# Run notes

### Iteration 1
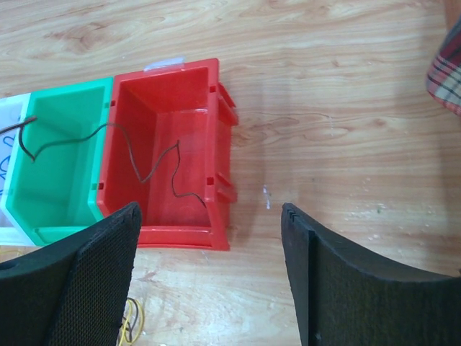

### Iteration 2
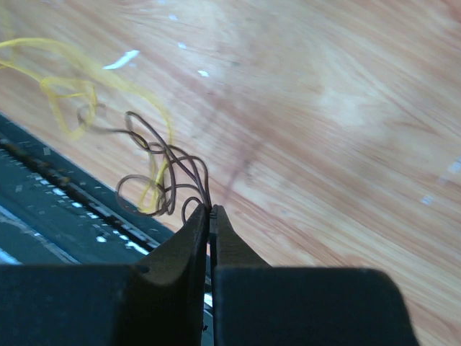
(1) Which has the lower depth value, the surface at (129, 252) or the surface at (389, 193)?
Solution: the surface at (389, 193)
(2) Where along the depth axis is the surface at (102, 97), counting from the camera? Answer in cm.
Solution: about 26.4 centimeters
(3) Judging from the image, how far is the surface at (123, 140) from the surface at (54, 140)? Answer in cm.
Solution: about 7.4 centimeters
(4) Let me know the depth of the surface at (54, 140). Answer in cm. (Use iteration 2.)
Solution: about 28.9 centimeters
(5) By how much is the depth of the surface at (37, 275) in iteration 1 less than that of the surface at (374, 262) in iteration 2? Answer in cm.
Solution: 18.3 centimeters
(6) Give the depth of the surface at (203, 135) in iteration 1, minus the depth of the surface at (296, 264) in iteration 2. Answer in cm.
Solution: 10.0 centimeters
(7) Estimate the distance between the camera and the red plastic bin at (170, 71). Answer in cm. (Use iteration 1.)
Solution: about 31.0 centimeters
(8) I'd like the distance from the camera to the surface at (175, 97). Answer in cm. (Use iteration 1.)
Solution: about 35.3 centimeters
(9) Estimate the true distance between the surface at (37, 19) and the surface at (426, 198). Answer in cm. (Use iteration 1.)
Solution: about 64.7 centimeters
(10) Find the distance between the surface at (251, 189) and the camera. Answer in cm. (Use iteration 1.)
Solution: about 33.4 centimeters
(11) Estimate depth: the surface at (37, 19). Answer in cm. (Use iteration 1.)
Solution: about 53.4 centimeters
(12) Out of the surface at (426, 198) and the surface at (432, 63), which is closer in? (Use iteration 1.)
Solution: the surface at (432, 63)
